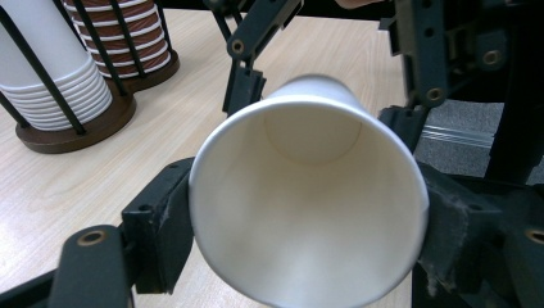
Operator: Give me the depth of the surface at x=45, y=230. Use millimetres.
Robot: Looks like 191 millimetres.
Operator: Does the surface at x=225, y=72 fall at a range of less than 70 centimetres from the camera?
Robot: yep
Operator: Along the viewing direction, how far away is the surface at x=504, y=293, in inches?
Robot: Somewhere near 2 inches.
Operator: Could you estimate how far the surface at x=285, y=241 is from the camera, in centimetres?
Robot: 10 centimetres from the camera.
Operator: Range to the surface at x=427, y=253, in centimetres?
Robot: Roughly 8 centimetres.
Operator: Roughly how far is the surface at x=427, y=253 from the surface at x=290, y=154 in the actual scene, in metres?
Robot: About 0.08 metres apart.
